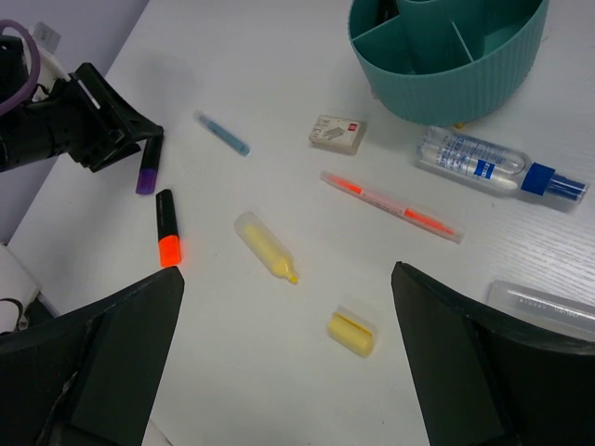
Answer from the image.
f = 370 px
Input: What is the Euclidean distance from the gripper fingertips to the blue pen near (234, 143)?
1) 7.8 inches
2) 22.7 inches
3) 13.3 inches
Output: 3)
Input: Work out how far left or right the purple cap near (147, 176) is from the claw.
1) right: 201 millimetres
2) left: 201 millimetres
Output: 2)
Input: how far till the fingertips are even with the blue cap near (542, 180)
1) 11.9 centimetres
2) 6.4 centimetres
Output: 1)
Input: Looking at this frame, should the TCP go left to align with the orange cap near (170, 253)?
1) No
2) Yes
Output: 2)
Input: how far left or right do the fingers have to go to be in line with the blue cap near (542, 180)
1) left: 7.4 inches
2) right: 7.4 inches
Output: 2)
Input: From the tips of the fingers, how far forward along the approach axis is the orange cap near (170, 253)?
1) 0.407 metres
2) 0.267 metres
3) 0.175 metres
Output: 3)
